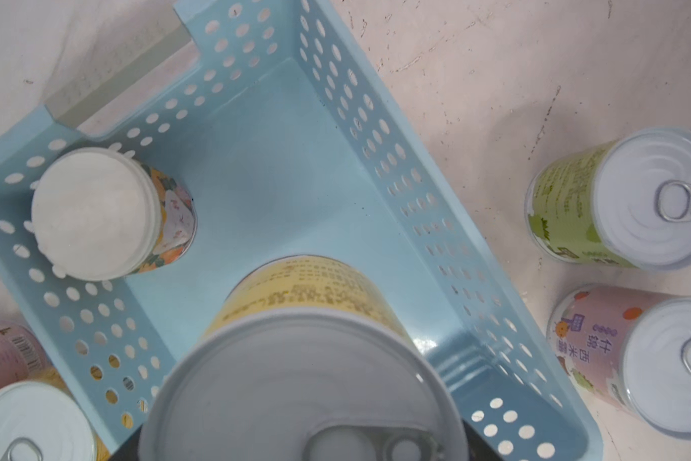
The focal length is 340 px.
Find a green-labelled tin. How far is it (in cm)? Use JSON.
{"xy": [629, 200], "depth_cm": 19.0}
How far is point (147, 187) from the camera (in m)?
0.181
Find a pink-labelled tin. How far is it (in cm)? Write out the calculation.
Pixel: (655, 362)
Edge pixels: (644, 420), (661, 294)
Size in pixels = √((661 − 644)² + (420 − 294)²) = 127 px
Actual size ≈ 6.8 cm
Depth = focal length × actual size ÷ size in pixels = 340 × 6.8 ÷ 127 = 18.2 cm
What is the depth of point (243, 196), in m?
0.250
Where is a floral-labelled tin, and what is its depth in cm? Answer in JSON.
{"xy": [95, 215], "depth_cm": 17.8}
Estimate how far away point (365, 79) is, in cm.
16.8
